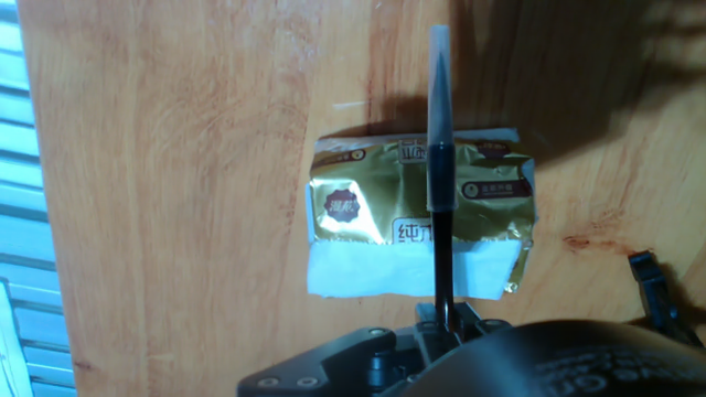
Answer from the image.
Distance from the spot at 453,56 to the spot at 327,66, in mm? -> 71 mm
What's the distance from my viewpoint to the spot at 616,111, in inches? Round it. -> 11 in
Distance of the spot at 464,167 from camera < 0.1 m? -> Nope
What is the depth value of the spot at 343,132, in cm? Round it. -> 30 cm
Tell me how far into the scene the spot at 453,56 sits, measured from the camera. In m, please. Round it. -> 0.28 m
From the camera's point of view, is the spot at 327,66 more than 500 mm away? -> Nope
